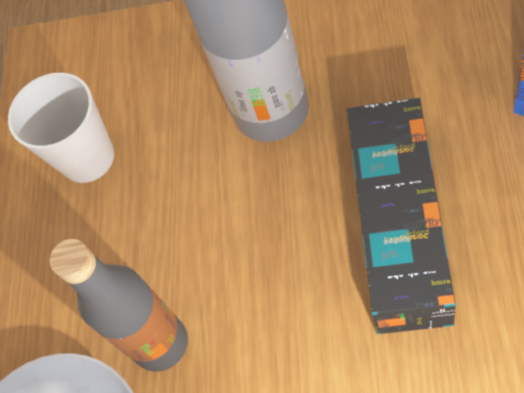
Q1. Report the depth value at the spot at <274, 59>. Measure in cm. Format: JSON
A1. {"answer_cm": 77.9}

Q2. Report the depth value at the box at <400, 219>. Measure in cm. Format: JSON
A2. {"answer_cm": 75.9}

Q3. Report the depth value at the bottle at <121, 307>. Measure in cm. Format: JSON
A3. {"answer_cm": 67.3}

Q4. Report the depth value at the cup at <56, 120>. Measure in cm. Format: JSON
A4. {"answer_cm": 91.2}

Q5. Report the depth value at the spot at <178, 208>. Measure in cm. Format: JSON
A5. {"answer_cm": 88.4}

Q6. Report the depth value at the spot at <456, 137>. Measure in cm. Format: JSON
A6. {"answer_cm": 85.9}

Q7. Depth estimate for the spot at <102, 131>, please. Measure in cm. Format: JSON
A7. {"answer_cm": 88.0}

